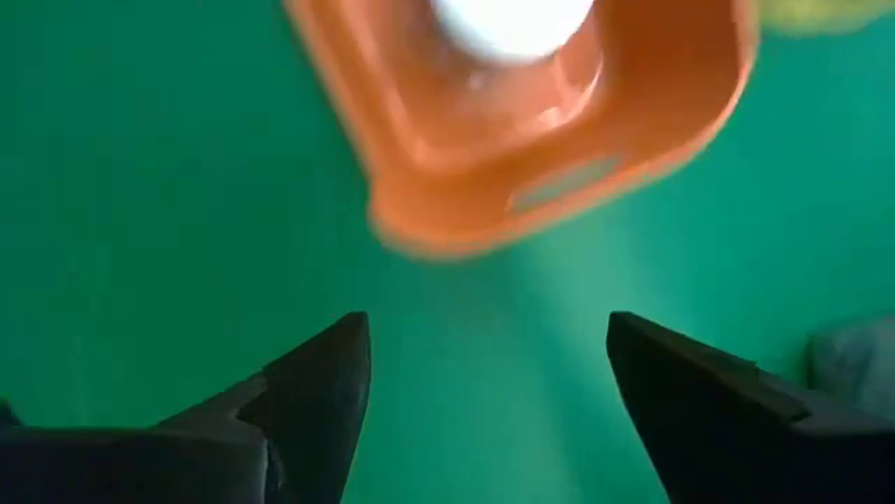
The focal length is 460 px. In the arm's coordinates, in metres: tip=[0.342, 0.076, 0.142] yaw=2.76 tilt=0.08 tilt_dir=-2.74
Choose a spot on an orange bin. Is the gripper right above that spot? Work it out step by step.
Orange bin: pixel (498, 147)
Spot straight below the gripper: (472, 254)
Gap right in the image ≈ 0.020 m
Gap up in the image ≈ 0.034 m
Image right, in the arm's axes = (cos(yaw), sin(yaw)) = (cos(2.76), sin(2.76)) = (-0.928, 0.372)
Image up, in the arm's axes = (-sin(yaw), cos(yaw)) = (-0.372, -0.928)
Move = gap right × image right + gap up × image up = 0.020 × (-0.928, 0.372) + 0.034 × (-0.372, -0.928) = (-0.031, -0.024) m
New position = tip + move = (0.342, 0.076) + (-0.031, -0.024) = (0.311, 0.052) m
Distance to move = √((-0.031)² + (-0.024)²) = 0.039 m
Lined up (within 0.02 m)? 0.039 ≥ 0.02, so no
